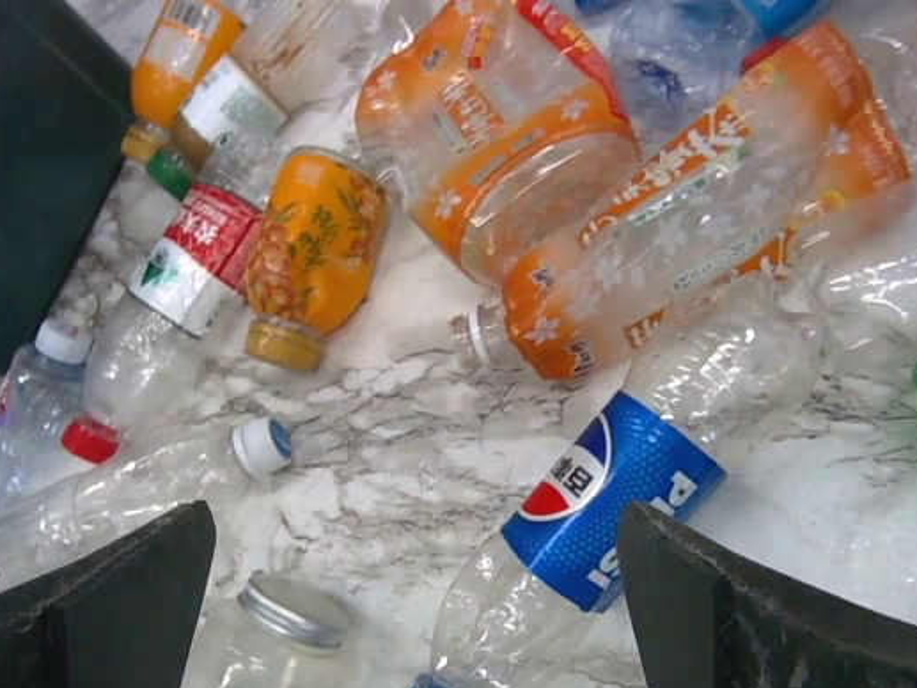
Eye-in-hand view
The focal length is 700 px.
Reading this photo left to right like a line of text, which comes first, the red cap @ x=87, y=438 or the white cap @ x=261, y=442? The red cap
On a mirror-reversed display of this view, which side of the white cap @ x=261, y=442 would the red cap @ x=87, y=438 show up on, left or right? Right
